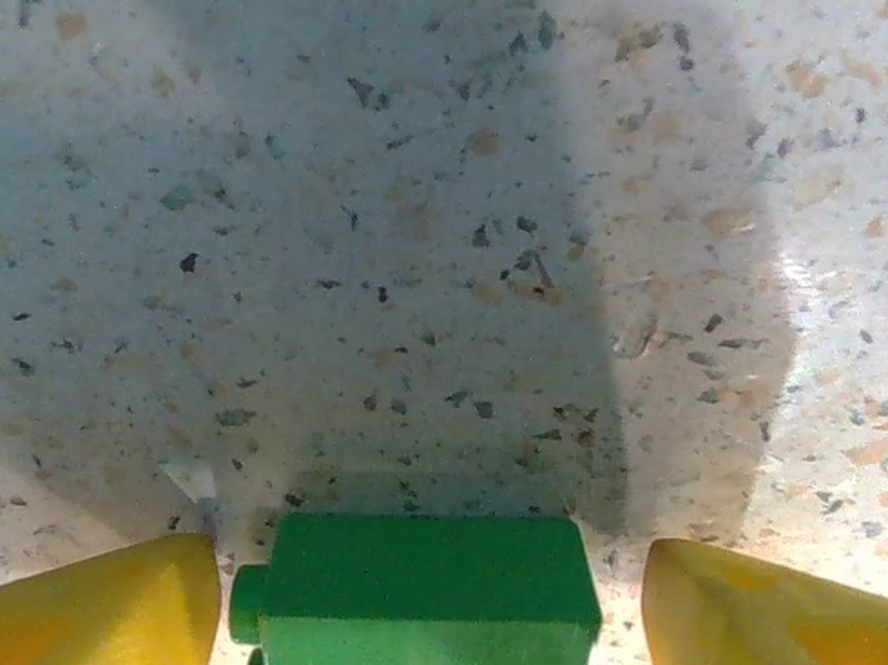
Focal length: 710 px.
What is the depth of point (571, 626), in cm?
7.8
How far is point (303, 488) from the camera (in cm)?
8.9
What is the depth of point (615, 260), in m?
0.07
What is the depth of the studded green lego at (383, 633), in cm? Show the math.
Physical size ≈ 4.2 cm
Edge pixels: (240, 633), (597, 633)
Size in pixels = 597 − 240 = 357 px
Distance from the camera = focal length × physical size / size in pixels = 710 × 4.2 / 357 = 8.4 cm
